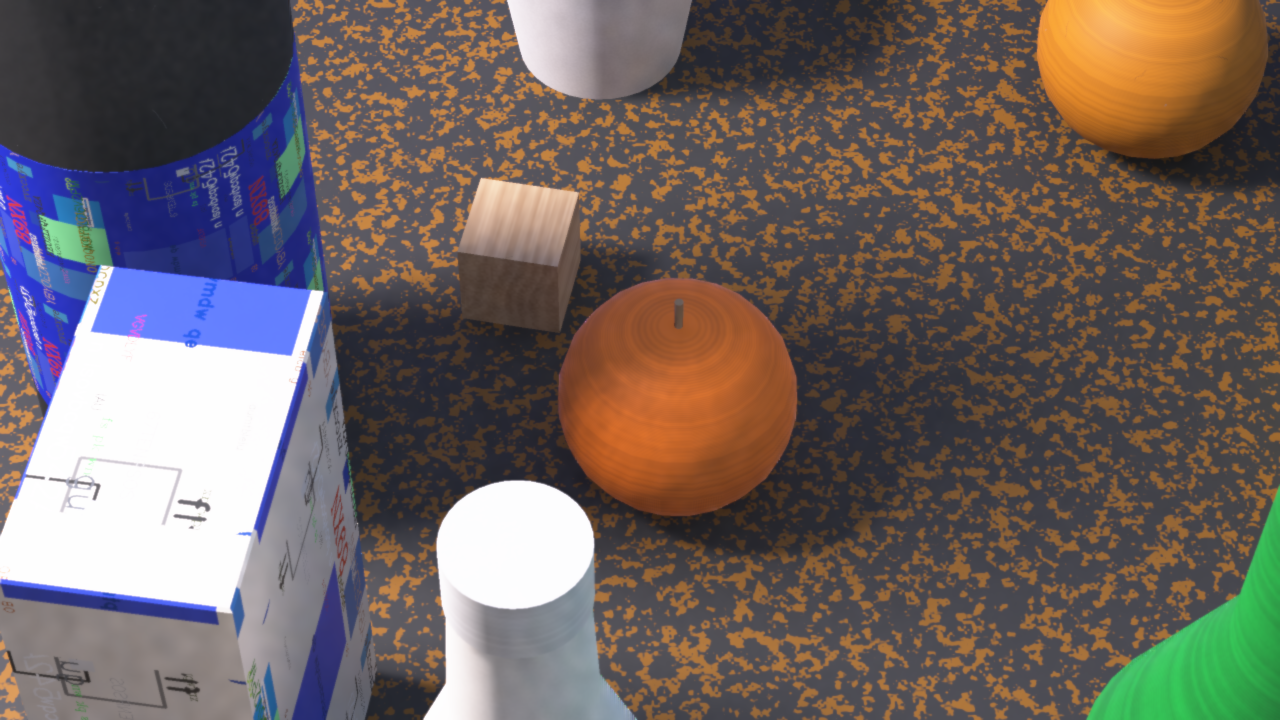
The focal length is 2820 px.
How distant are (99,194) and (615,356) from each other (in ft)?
0.517

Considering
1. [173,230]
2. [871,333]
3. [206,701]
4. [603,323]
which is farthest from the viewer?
[871,333]

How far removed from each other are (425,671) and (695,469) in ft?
0.313

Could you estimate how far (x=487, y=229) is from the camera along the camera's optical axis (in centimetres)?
85.9

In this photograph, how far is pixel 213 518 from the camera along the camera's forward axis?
62.5 cm

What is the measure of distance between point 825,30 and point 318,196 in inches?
7.23

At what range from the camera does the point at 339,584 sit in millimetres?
725

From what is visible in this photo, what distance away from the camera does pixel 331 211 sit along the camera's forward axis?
90.6cm

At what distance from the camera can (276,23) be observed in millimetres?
710

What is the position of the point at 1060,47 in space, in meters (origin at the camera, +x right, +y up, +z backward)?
(0.133, 0.099, -0.889)

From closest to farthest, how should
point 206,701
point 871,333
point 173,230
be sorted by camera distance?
point 206,701, point 173,230, point 871,333

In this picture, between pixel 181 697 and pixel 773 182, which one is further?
pixel 773 182

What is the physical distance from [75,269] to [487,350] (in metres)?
0.168

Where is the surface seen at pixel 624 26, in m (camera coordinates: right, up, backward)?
(-0.005, 0.107, -0.906)

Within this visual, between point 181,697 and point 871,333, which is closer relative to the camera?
point 181,697

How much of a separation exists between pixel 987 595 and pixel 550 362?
0.154 m

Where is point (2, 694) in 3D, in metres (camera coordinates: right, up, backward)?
(-0.179, -0.094, -0.790)

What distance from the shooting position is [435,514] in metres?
0.830

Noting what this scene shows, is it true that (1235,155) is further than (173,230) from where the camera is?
Yes

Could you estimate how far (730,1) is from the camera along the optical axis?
3.177ft

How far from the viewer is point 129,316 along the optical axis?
662mm

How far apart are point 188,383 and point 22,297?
135 mm

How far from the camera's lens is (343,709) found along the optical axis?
0.751m
